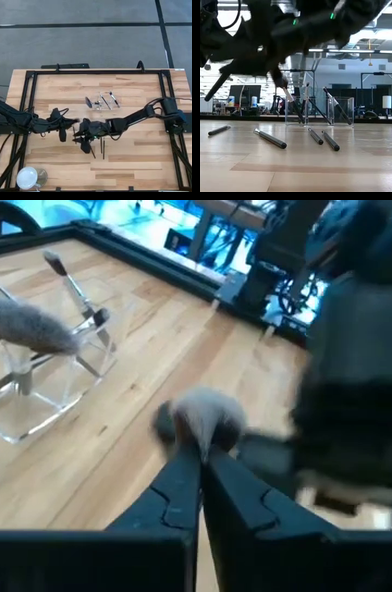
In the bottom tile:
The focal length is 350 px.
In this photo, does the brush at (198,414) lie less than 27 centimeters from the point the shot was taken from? yes
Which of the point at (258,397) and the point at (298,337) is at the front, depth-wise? point at (258,397)
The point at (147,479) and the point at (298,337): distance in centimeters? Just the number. 44.0
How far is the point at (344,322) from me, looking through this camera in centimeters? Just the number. 12.5
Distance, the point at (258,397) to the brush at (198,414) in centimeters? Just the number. 35.7
